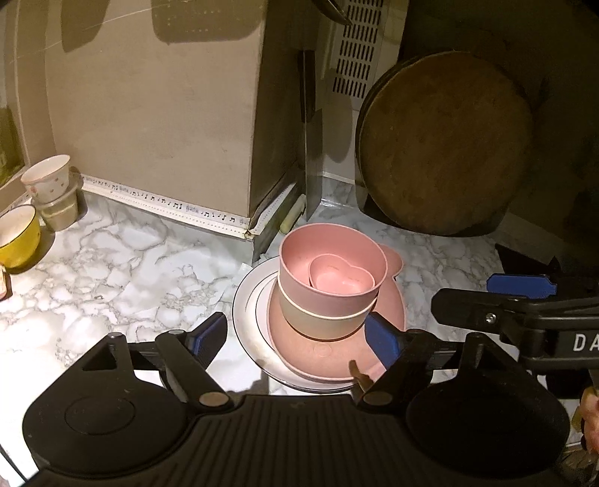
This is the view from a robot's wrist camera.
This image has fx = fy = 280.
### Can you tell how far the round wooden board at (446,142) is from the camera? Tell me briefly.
About 41.8 cm.

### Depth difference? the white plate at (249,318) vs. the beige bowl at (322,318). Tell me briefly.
5.1 cm.

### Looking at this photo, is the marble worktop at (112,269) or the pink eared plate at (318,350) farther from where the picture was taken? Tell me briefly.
The marble worktop.

